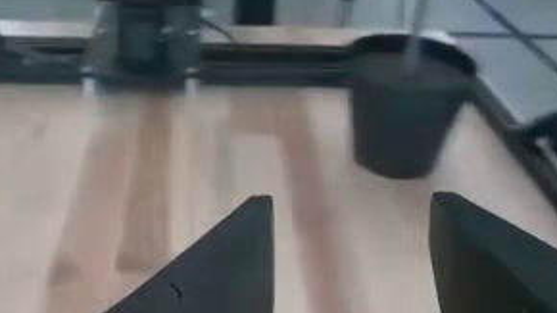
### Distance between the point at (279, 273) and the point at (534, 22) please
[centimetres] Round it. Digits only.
336

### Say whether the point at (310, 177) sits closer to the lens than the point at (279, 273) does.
nope

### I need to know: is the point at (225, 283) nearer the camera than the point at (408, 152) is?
yep

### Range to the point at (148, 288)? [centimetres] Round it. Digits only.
7

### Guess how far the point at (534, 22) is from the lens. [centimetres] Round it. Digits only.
338

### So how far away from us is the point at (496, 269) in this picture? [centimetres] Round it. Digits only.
8

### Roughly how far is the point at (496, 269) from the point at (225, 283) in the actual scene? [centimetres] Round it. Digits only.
3

